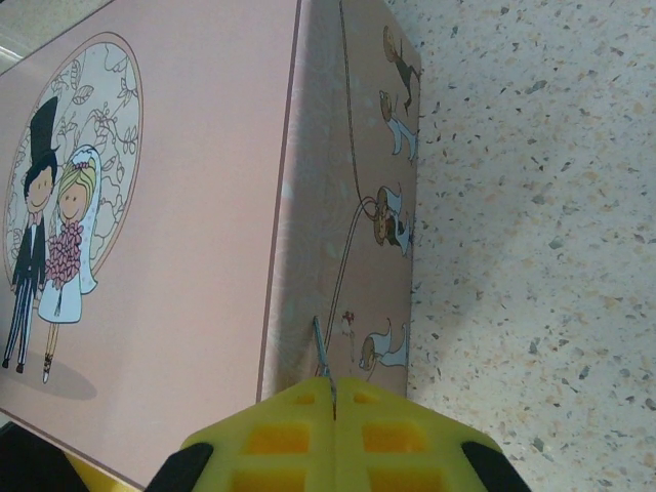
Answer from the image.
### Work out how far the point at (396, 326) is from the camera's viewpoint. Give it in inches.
6.0 inches

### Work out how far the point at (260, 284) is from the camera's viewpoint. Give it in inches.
4.0 inches

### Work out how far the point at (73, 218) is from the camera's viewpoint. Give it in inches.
6.2 inches

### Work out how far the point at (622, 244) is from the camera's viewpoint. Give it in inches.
5.1 inches

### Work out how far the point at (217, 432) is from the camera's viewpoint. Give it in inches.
2.7 inches

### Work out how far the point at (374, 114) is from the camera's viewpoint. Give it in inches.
5.6 inches

